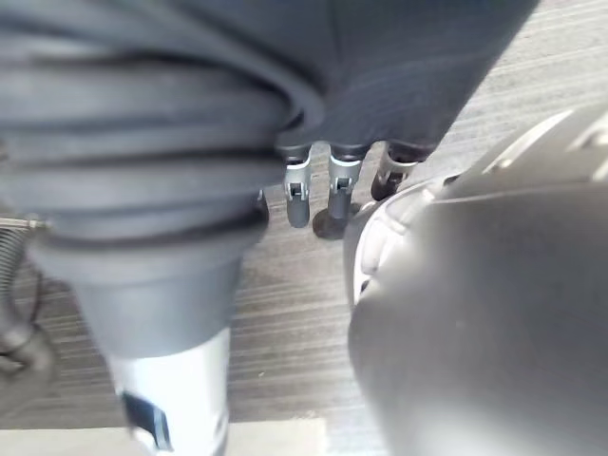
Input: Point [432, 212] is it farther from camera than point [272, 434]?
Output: No.
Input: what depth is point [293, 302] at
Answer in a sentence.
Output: The depth is 58.1 cm.
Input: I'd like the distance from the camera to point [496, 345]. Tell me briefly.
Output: Looks like 5.3 cm.
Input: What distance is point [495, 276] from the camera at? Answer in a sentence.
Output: I'd say 6.2 cm.
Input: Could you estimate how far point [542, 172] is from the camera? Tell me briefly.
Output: Maybe 6.9 cm.
